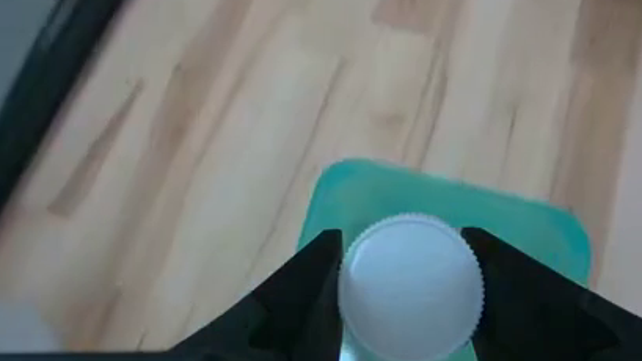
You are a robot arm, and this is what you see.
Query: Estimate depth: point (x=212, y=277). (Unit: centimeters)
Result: 31
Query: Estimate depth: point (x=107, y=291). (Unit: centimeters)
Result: 32
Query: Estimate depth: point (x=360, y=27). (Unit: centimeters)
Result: 35
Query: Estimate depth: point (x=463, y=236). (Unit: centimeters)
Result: 10
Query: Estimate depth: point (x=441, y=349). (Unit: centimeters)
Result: 9
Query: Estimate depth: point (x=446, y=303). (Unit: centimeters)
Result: 9
